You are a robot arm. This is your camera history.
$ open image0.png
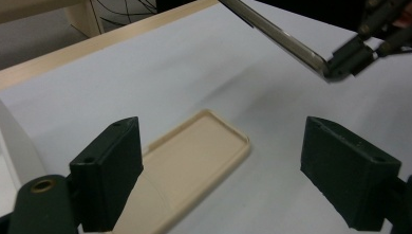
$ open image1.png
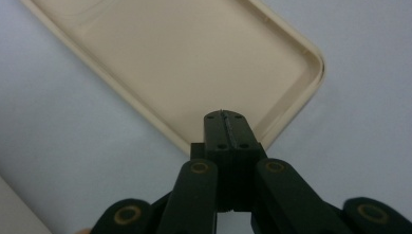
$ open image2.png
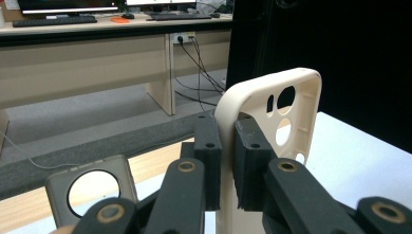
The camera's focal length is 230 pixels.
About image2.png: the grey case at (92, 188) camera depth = 42.9 cm
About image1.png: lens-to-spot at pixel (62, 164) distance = 11.4 cm
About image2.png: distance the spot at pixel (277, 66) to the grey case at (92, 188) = 133.0 cm
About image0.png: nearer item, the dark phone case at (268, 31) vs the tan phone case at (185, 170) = The dark phone case
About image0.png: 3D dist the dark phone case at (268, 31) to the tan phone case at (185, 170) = 15.9 cm
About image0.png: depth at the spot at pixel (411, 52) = 18.3 cm
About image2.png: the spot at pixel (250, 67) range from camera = 159.1 cm
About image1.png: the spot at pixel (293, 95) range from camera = 12.5 cm
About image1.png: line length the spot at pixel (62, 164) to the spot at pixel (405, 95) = 18.7 cm
